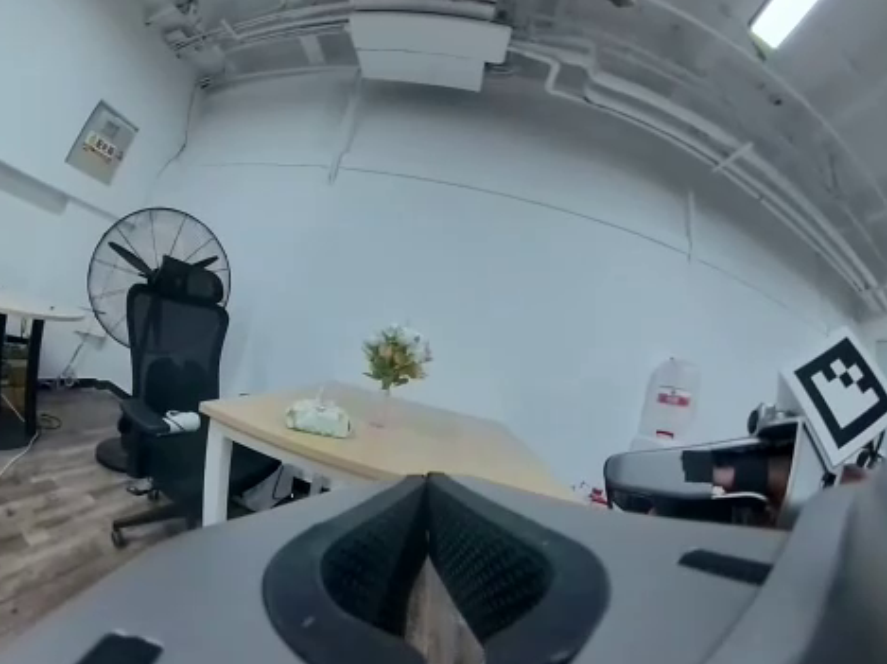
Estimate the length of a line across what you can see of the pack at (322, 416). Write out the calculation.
Physical size: about 16.7 cm
Endpoints: (286, 410), (351, 422)
Size in pixels = sqrt((351 - 286)^2 + (422 - 410)^2) = 66 px
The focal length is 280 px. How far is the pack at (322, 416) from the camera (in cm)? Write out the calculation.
Depth = focal length * physical size / size in pixels = 280 * 16.7 / 66 = 70.8 cm
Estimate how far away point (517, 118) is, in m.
1.729
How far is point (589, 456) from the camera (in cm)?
153.0
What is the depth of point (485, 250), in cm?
164.6
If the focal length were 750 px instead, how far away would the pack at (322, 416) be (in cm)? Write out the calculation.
Depth = focal length * physical size / size in pixels = 750 * 16.7 / 66 = 189.8 cm
